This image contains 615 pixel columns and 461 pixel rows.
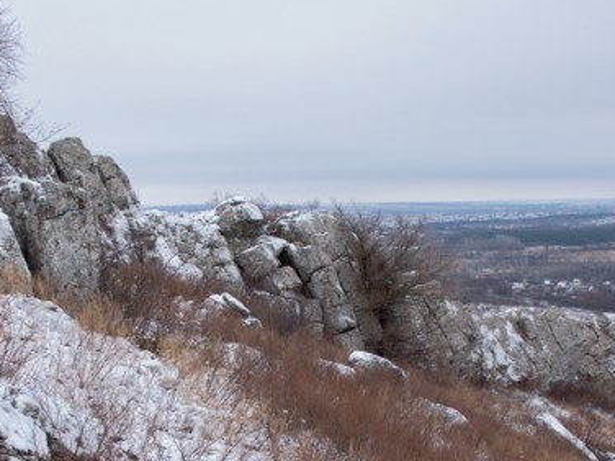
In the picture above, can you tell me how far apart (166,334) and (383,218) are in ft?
43.8

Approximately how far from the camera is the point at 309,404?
8148 millimetres

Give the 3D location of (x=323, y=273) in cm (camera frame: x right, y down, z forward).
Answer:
(34, 117, 1970)

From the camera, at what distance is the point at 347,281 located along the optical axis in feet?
67.6

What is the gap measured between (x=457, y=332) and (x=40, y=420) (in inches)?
740

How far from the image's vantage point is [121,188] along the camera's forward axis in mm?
17565

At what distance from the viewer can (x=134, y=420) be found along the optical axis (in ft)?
20.0

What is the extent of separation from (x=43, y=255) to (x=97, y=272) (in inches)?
38.1

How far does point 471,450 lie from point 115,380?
547 cm

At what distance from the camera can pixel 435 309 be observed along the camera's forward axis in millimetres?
21981

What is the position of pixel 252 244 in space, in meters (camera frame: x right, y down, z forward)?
(-1.39, 0.41, 19.14)

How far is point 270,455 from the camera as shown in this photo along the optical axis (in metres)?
6.58

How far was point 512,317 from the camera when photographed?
26904 millimetres

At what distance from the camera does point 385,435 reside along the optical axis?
8033 millimetres

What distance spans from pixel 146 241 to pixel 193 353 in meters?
7.14

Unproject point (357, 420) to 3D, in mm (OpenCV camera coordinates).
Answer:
(526, 2069, 8238)

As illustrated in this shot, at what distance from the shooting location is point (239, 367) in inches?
341

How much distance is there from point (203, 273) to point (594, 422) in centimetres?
1281
